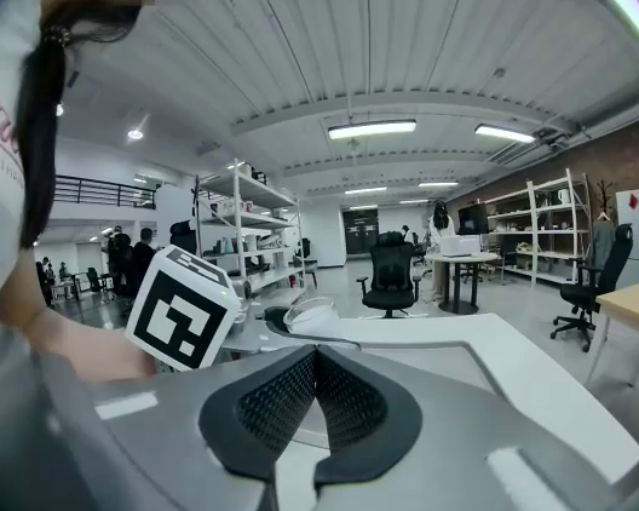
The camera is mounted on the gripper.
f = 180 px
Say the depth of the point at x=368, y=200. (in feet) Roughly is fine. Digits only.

15

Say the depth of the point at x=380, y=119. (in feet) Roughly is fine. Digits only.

7

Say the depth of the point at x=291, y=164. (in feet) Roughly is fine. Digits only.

11

